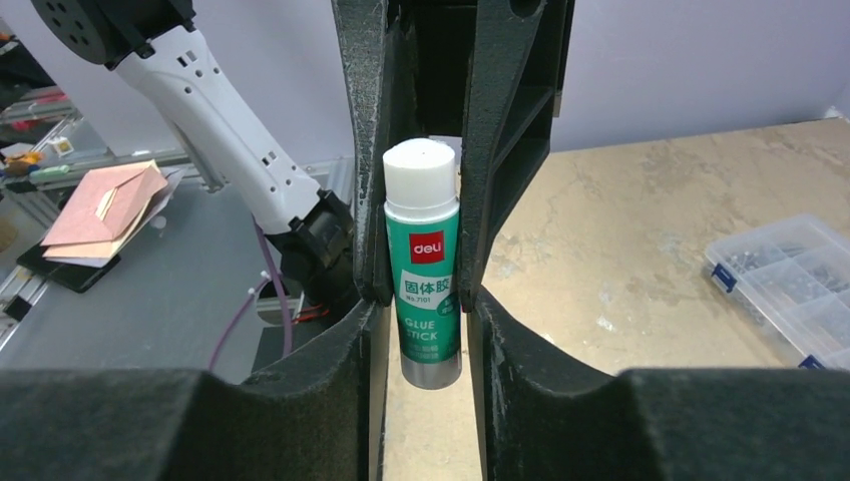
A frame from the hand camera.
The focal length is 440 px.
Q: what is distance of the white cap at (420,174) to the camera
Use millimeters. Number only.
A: 100
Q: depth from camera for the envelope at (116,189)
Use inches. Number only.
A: 29
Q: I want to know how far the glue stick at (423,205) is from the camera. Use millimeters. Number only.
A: 105
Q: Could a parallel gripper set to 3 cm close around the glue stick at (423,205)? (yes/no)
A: Yes.
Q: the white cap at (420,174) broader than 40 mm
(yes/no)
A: No.
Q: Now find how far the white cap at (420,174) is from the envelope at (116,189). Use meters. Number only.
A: 0.84
